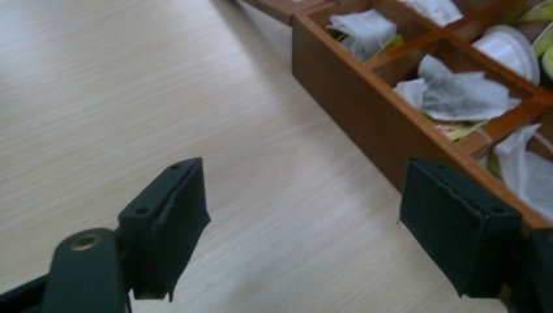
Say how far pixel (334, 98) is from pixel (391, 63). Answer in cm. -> 4.0cm
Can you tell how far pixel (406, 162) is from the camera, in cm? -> 14.8cm
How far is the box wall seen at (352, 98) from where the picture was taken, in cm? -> 16.5cm
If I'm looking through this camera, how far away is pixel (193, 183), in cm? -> 8.8cm
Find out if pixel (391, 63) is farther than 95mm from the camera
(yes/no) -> Yes
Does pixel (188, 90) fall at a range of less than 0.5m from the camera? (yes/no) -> Yes
